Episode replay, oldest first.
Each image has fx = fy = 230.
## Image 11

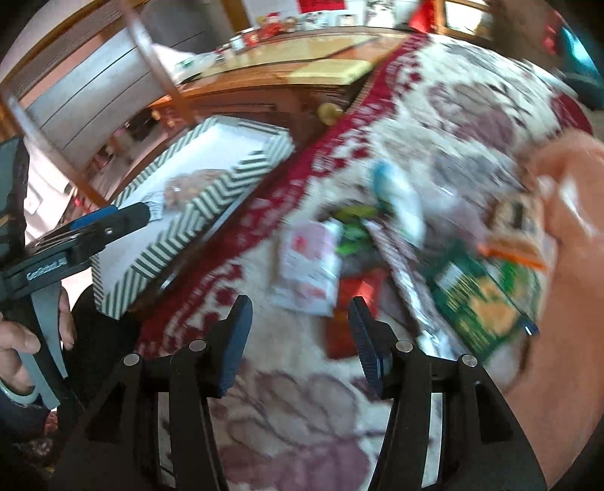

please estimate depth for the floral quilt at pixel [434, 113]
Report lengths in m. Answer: 0.30 m
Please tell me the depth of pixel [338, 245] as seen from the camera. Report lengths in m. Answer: 0.18 m
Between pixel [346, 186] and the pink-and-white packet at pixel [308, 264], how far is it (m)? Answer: 0.12 m
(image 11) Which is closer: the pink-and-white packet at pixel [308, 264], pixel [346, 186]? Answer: the pink-and-white packet at pixel [308, 264]
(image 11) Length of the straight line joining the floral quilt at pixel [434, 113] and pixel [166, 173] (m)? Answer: 0.49 m
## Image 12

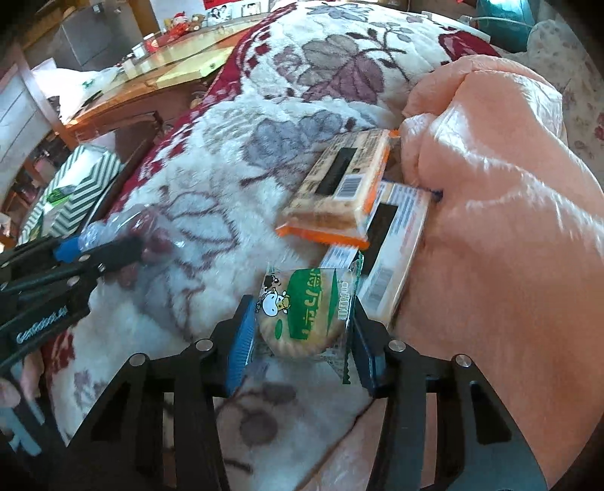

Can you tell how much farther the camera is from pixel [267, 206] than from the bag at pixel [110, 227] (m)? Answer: 0.06 m
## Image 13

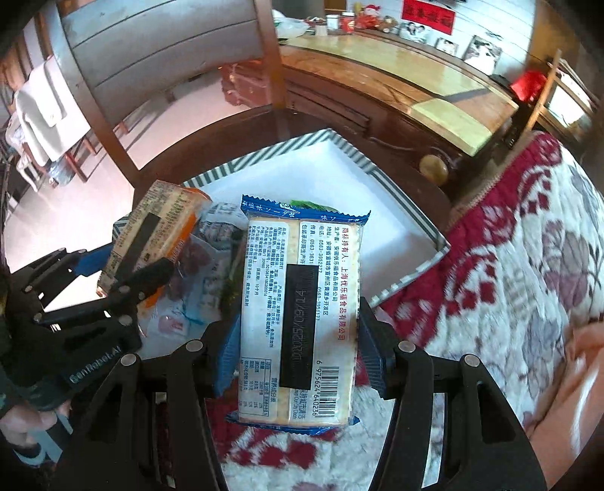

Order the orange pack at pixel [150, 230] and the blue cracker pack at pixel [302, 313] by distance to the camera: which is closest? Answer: the blue cracker pack
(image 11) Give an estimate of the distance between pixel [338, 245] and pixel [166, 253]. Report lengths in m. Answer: 0.19 m
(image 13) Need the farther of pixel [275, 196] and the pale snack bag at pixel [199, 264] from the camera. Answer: pixel [275, 196]
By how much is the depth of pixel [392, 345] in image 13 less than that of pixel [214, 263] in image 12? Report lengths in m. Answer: 0.08 m
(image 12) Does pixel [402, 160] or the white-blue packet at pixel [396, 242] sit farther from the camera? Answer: pixel [402, 160]
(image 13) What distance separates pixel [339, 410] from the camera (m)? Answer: 0.08 m
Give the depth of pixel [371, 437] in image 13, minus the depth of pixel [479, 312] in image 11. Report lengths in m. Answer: 0.02 m
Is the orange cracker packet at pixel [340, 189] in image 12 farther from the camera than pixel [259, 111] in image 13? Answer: nope
